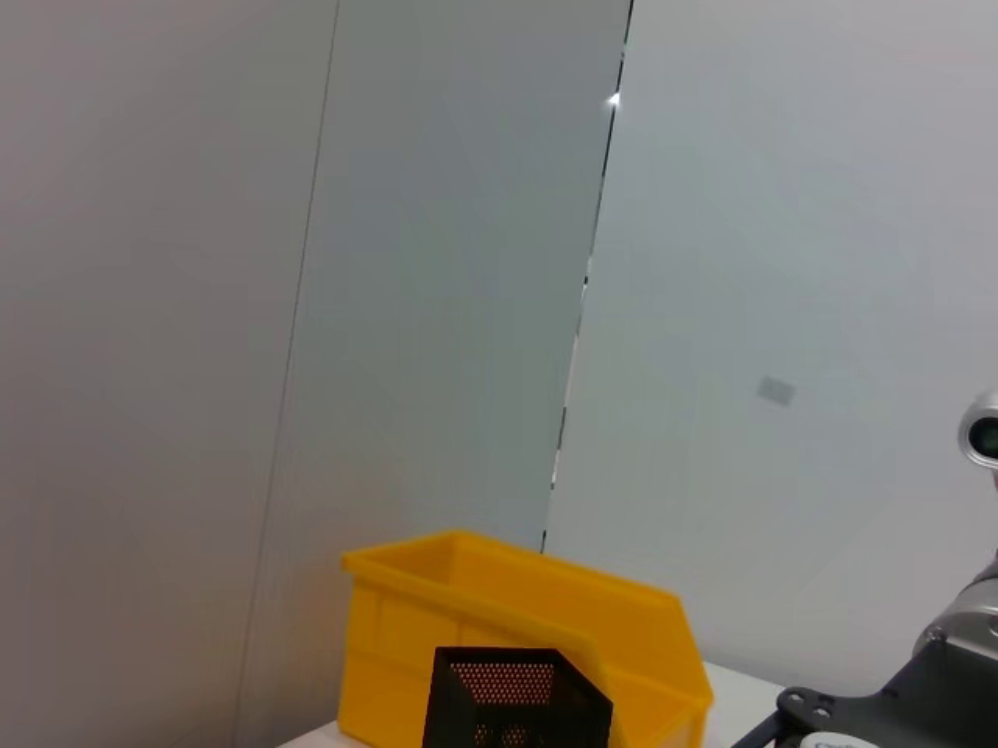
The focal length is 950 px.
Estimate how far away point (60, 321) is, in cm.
46.9
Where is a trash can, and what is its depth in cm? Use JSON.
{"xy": [470, 625], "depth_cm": 56.5}
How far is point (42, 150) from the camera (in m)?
0.446
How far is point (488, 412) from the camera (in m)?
0.828
